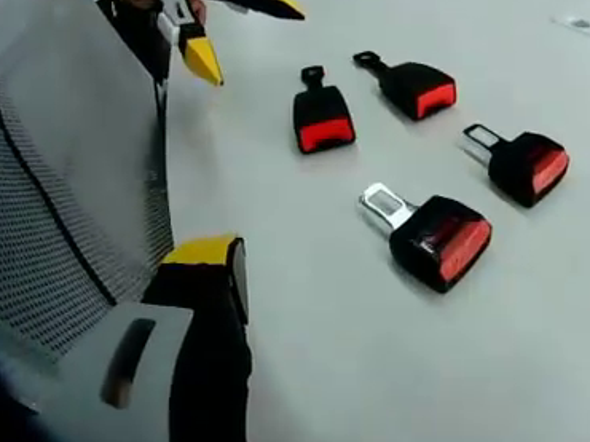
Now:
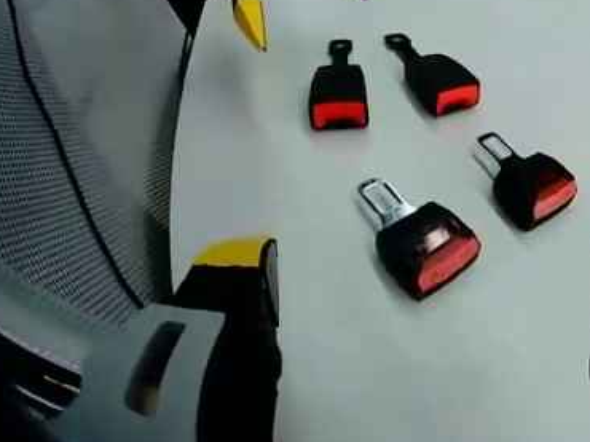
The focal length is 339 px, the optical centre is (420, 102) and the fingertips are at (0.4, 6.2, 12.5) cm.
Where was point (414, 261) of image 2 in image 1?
[432, 253]
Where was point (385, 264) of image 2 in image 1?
[401, 264]
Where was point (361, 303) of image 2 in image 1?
[386, 304]
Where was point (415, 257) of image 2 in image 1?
[432, 250]
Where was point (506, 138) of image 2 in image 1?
[490, 126]
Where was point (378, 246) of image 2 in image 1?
[392, 249]
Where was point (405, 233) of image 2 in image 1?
[415, 231]
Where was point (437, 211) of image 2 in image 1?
[443, 203]
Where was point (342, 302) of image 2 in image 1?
[367, 308]
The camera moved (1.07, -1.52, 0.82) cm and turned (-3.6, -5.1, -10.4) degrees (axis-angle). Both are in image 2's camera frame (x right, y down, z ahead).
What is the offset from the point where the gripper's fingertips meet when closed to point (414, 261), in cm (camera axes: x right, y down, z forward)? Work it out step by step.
Same point in image 1: (432, 253)
Lens distortion: too large to triangulate
Depth ~ 17.8 cm
Right of the camera ~ -0.4 cm
Down from the camera ~ 9.1 cm
From the fingertips = (right, down, depth) - fingertips = (-0.4, 9.1, 17.8) - (0.4, 6.2, 12.5) = (-0.8, 2.9, 5.3) cm
Between the fingers? no
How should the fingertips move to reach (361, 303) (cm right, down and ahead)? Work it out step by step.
Same point in image 1: (386, 304)
Lens distortion: too large to triangulate
Depth ~ 17.5 cm
Right of the camera ~ -3.6 cm
Down from the camera ~ 12.1 cm
From the fingertips = (right, down, depth) - fingertips = (-3.6, 12.1, 17.5) - (0.4, 6.2, 12.5) = (-4.0, 5.9, 5.0) cm
Between the fingers? no
